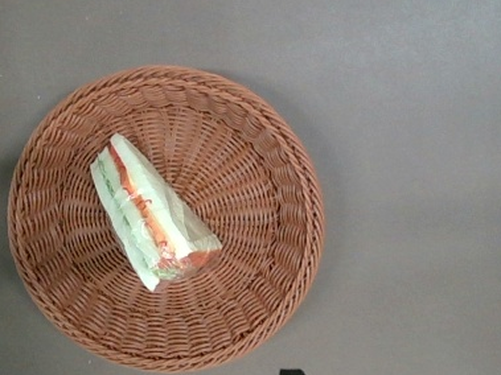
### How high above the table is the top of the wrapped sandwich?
Roughly 12.8 centimetres

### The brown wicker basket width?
Roughly 29.0 centimetres

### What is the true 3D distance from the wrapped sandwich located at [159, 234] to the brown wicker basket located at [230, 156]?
Roughly 12.5 centimetres

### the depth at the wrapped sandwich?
Roughly 41.3 centimetres

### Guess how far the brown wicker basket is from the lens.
Roughly 49.9 centimetres

